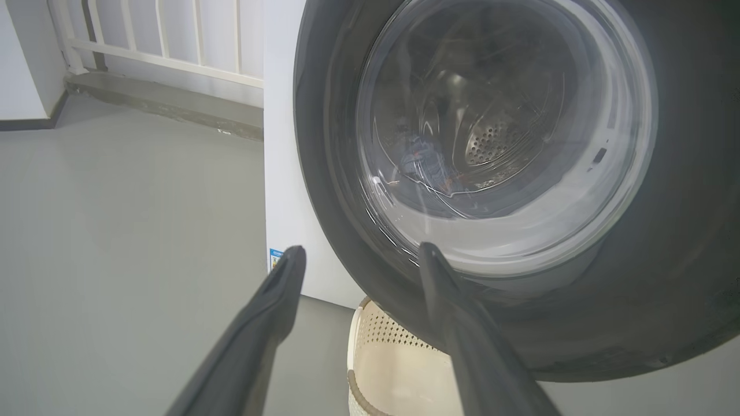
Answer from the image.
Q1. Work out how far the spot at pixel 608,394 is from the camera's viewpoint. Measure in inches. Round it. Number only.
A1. 21

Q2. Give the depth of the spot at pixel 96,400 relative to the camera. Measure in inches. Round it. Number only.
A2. 15

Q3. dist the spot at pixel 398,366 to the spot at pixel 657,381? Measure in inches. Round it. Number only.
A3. 23

